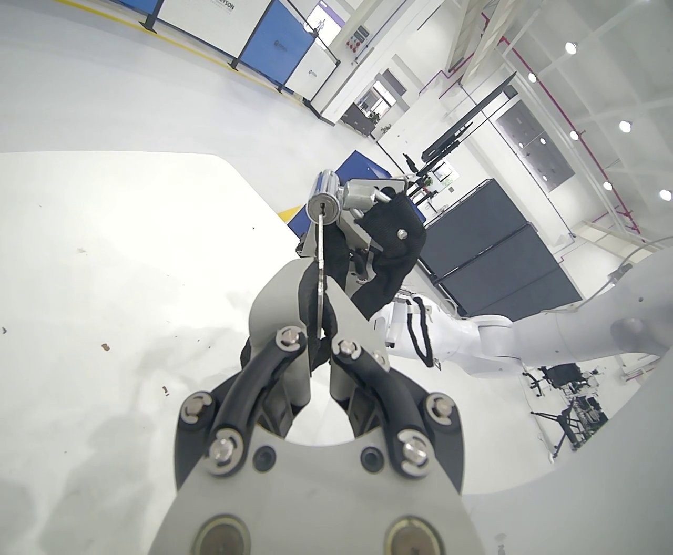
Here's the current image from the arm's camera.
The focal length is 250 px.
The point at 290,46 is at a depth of twelve feet.
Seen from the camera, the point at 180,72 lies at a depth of eight feet.
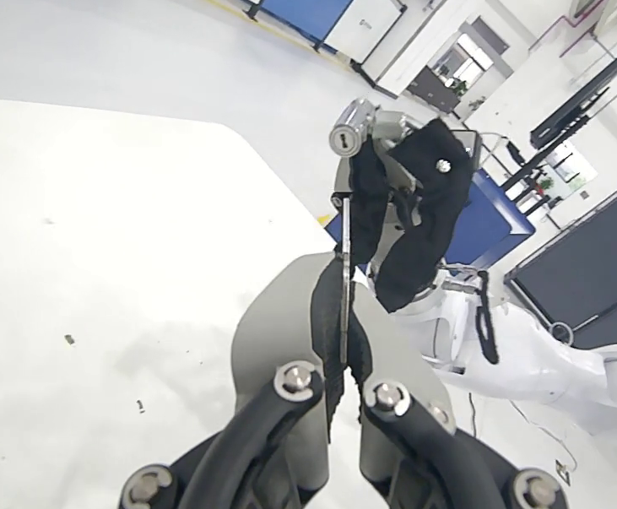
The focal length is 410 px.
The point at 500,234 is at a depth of four feet.
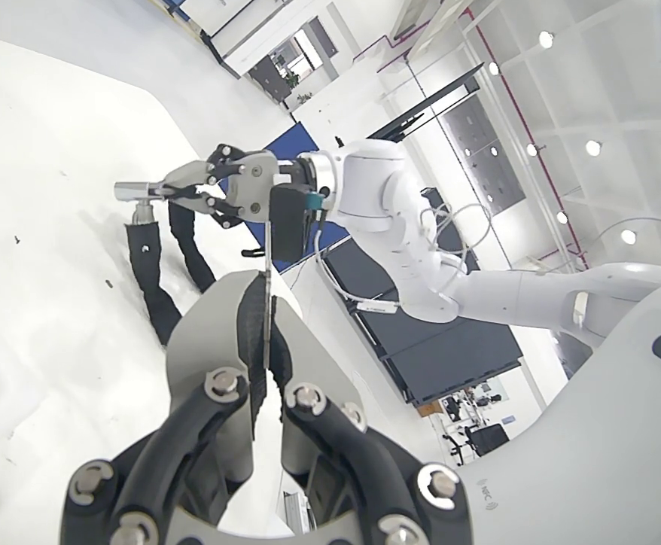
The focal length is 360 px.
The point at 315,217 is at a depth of one foot.
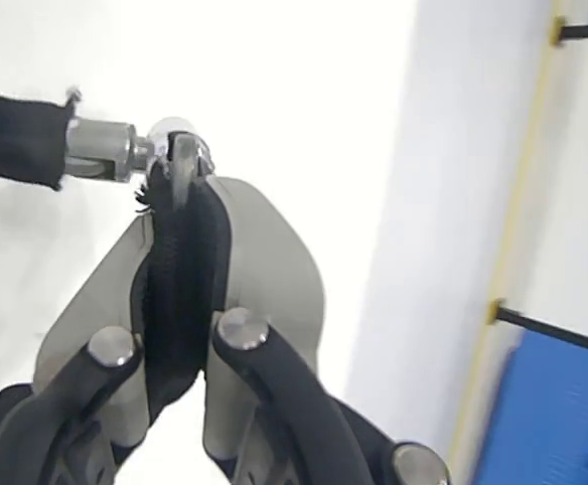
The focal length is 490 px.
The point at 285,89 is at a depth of one foot.
